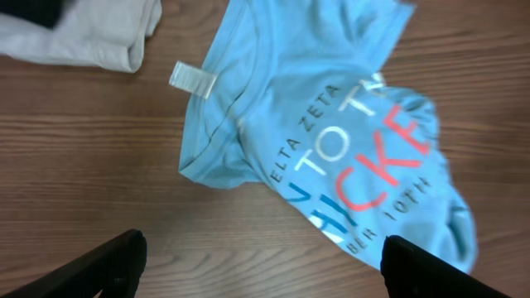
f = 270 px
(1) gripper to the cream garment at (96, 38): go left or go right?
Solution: I'm going with left.
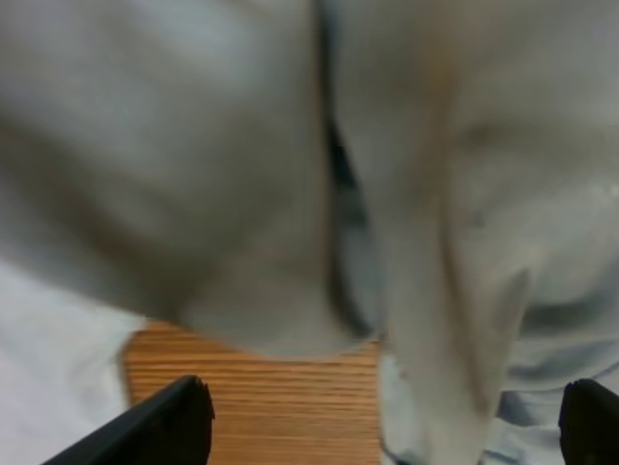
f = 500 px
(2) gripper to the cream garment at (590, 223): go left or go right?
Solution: I'm going with right.
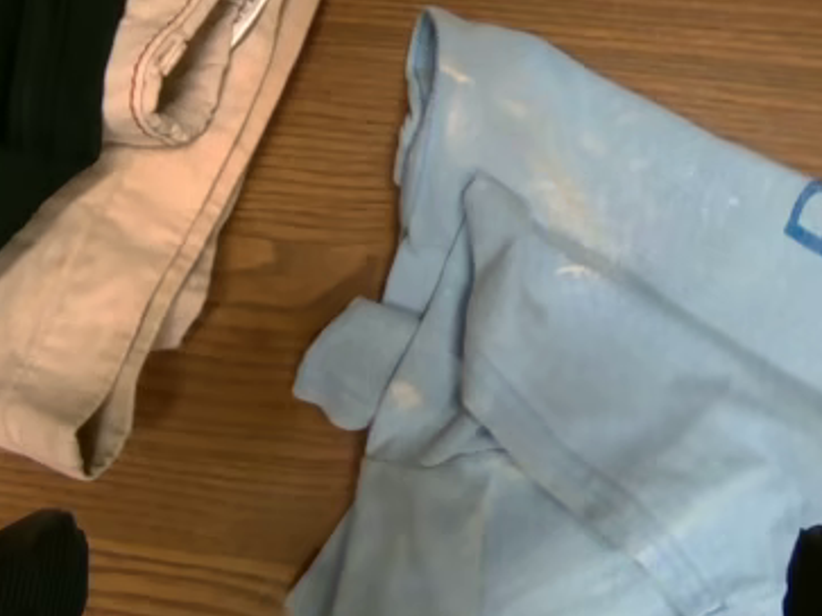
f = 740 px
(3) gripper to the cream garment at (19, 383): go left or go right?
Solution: I'm going with left.
